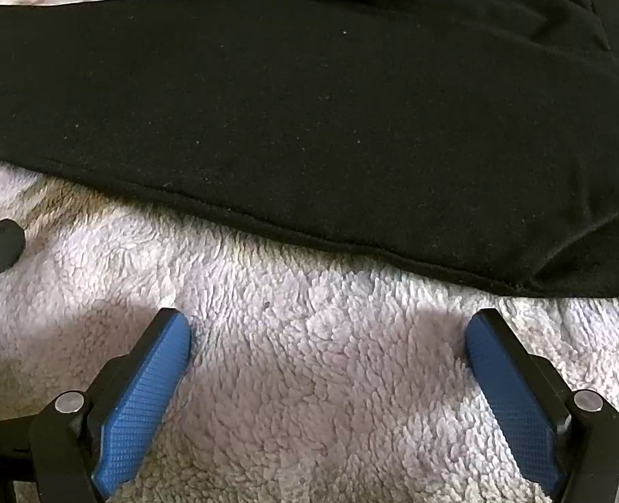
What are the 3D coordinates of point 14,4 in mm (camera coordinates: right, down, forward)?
(-298, -231, 284)

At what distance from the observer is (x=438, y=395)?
0.103 meters

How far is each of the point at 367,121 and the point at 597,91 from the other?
132mm

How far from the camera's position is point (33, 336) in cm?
11.0

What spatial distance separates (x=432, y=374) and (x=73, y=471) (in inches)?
3.46

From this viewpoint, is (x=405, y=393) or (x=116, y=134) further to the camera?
(x=116, y=134)

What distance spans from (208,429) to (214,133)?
10.8cm

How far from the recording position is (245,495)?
0.294 feet

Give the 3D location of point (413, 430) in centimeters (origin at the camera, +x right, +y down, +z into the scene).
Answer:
(2.6, 4.6, 9.8)

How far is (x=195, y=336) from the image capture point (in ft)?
0.378

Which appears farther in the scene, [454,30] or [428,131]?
[454,30]

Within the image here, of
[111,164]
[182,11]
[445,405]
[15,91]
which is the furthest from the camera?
[182,11]

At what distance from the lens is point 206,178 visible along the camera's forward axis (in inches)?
5.59

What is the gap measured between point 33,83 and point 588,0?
16.46 inches

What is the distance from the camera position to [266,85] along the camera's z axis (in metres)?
0.175

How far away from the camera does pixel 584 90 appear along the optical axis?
0.171 m

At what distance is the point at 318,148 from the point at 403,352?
0.259 ft

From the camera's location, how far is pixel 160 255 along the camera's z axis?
0.427 feet

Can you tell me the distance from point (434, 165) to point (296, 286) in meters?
0.065

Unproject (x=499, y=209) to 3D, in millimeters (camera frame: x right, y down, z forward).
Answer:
(62, -13, 128)

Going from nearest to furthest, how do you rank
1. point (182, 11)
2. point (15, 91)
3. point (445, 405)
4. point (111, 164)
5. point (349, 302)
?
point (445, 405)
point (349, 302)
point (111, 164)
point (15, 91)
point (182, 11)

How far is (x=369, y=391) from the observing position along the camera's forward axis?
10.5 cm

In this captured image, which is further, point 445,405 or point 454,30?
point 454,30
